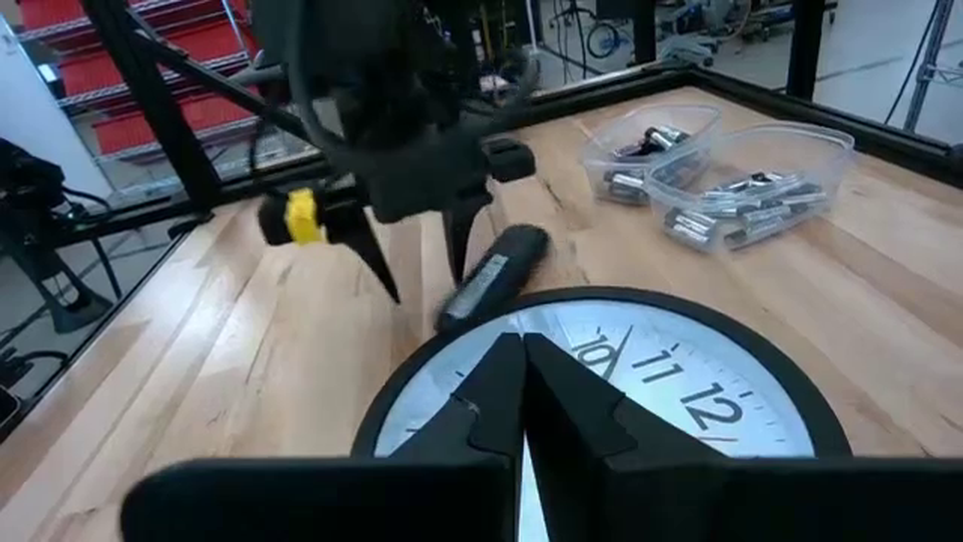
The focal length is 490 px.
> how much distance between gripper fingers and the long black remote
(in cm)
24 cm
